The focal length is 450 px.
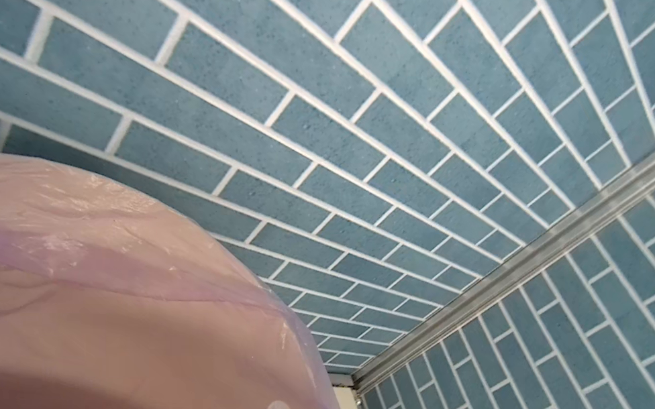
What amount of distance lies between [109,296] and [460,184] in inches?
15.15

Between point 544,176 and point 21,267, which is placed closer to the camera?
point 21,267

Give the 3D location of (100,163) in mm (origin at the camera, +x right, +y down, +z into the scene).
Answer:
(-177, -25, 374)

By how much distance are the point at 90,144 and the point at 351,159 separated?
0.220 metres

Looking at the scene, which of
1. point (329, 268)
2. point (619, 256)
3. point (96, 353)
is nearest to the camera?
point (96, 353)

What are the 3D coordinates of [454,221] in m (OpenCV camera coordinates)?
(0.165, 0.026, 0.584)

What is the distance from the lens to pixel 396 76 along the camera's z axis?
0.402 metres

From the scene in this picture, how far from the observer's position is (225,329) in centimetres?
31.9

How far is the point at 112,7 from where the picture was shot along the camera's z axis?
30.6 centimetres

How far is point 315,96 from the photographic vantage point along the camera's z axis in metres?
0.392

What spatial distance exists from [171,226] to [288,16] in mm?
156

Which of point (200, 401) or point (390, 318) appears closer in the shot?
point (200, 401)

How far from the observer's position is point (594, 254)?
639 millimetres

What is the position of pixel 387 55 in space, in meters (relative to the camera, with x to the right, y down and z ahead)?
(0.048, -0.105, 0.385)

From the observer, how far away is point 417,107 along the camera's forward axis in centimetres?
43.1

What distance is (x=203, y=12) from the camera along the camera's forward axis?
0.323m

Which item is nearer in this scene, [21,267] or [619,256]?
[21,267]

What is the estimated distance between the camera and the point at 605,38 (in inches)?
17.43

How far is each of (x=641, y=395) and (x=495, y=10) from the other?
48.7 centimetres

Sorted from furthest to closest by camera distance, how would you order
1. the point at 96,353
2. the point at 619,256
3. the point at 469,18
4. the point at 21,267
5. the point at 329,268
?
1. the point at 619,256
2. the point at 329,268
3. the point at 469,18
4. the point at 96,353
5. the point at 21,267

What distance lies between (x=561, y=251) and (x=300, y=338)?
529 millimetres

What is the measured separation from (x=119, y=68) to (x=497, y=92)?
12.72 inches

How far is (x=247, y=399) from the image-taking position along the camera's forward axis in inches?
12.33
